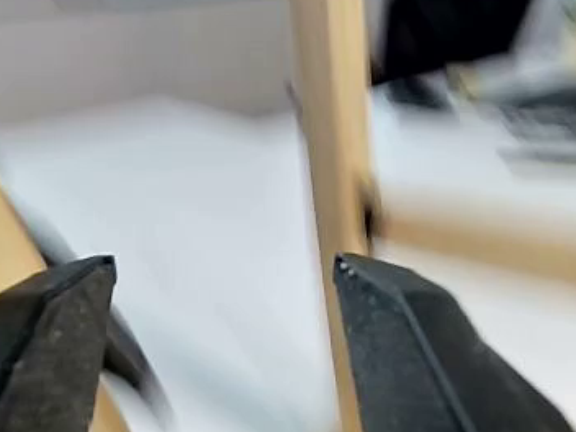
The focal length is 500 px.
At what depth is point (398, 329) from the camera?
0.233 ft

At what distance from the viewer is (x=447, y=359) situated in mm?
63

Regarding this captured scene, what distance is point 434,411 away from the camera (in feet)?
0.200

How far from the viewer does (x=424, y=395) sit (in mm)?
63

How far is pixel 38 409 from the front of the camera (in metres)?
0.064

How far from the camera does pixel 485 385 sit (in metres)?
0.061

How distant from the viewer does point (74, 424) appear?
2.99 inches

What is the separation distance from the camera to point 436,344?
0.065 meters

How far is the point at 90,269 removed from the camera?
0.285ft
